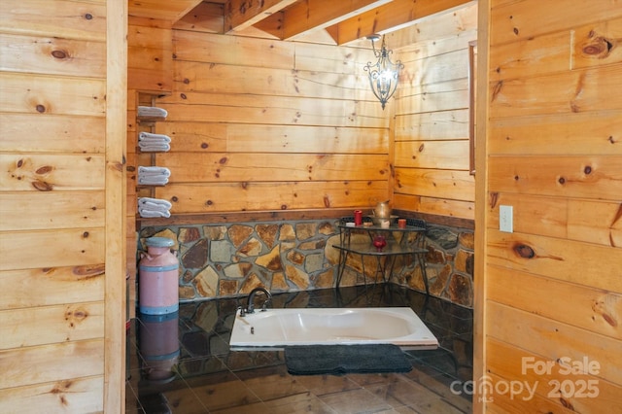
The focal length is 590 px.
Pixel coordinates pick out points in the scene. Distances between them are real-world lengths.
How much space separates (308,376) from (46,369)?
5.40ft

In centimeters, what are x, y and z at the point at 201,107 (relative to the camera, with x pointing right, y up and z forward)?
(-95, 87, 518)

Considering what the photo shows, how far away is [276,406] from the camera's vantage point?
304cm

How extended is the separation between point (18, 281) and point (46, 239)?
0.17 metres

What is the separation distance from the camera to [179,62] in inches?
199

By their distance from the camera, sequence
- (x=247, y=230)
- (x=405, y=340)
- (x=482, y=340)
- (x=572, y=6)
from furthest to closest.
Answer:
(x=247, y=230)
(x=405, y=340)
(x=482, y=340)
(x=572, y=6)

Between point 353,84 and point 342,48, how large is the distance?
357 millimetres

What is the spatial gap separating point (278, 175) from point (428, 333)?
84.1 inches

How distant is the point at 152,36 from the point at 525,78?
3179 mm

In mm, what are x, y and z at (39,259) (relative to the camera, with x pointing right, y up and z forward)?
(-974, -190, 2131)

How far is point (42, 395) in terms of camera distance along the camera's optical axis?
2152mm

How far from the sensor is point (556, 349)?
6.98ft

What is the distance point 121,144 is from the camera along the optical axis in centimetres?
220

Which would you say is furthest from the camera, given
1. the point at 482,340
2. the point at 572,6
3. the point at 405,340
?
the point at 405,340

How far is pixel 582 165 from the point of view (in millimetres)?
2008

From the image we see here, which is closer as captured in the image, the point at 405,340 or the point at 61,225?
the point at 61,225

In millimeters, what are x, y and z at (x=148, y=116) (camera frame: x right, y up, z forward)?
(-1293, 722, 4723)

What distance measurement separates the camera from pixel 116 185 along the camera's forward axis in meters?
2.20

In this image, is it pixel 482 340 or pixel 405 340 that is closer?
pixel 482 340

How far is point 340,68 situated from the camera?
18.8ft

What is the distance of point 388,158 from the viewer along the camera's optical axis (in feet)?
19.8

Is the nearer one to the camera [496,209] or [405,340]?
[496,209]

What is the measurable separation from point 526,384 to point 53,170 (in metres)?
1.92
